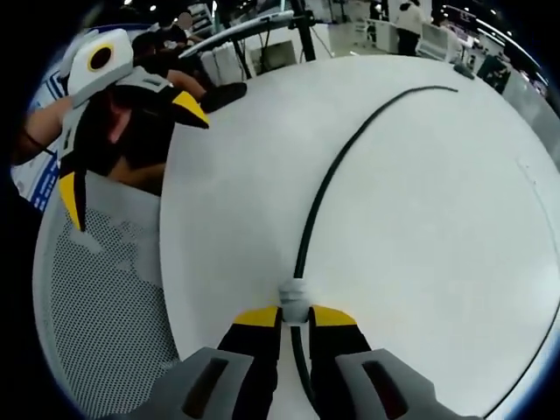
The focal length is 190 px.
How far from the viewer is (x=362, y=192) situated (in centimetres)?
15.4

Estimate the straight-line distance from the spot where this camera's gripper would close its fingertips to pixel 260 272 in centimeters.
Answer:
3.5

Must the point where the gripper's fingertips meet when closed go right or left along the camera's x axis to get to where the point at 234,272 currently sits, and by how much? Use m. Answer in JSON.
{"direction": "left", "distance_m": 0.048}

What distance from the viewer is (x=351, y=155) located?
0.574 ft

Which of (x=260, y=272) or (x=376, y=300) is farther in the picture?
(x=260, y=272)

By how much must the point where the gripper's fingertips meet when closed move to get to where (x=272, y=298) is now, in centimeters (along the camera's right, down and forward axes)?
(-1.6, 0.0, 0.4)

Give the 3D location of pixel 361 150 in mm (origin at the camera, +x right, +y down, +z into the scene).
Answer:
(78, -71, 176)

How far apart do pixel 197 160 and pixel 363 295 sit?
0.818 feet

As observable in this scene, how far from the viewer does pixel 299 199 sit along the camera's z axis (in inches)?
6.42

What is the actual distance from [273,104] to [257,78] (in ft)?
0.546

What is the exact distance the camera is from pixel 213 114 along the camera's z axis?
0.284m

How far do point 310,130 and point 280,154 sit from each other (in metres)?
0.050

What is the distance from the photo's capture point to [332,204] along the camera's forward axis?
155mm

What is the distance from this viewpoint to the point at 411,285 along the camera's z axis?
0.363 feet

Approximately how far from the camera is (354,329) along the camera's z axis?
0.071 metres

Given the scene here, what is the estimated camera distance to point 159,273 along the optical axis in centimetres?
17.3

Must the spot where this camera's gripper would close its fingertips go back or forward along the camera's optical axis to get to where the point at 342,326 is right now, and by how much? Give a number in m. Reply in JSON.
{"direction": "back", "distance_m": 0.050}

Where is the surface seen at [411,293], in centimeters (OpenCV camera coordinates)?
(9.3, 5.7, 10.8)

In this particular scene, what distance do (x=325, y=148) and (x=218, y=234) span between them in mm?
140

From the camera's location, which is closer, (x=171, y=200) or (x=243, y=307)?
(x=243, y=307)

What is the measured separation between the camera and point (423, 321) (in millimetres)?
95

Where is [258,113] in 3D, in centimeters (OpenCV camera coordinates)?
(-4.5, -15.7, 24.6)

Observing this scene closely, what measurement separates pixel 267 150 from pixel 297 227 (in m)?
0.104

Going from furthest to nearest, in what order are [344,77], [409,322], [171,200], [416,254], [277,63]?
[277,63]
[344,77]
[171,200]
[416,254]
[409,322]

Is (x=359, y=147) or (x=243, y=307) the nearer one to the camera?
(x=243, y=307)

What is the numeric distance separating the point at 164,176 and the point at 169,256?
0.138 meters

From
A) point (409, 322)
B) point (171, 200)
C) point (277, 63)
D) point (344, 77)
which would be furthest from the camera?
point (277, 63)
